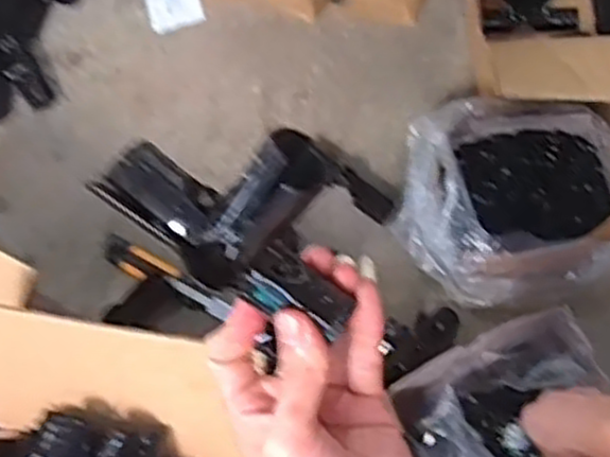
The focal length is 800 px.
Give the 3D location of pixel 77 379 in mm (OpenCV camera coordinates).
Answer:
(-189, 130, 724)

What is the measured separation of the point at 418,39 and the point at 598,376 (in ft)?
1.61

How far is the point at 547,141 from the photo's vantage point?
0.88m

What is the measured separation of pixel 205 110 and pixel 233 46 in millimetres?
102

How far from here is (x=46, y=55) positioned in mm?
1129

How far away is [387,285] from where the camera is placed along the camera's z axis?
0.93 meters

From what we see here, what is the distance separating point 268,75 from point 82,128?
0.24 metres

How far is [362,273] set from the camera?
388 millimetres

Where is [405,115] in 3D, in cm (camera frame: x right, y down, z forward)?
(12.9, -14.1, 98.6)

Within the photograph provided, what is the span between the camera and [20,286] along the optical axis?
78.5 cm

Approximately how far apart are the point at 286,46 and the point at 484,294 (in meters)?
0.44

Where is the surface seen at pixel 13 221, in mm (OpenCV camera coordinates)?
(-354, -8, 1068)

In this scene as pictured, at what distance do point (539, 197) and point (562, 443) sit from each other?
313 millimetres

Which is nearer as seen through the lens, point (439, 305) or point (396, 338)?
point (396, 338)

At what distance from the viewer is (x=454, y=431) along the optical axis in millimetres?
750

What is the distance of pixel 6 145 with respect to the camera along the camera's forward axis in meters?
1.09

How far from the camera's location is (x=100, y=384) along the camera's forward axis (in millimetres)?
720

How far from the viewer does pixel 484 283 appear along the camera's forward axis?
808 millimetres

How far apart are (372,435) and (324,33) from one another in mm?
748
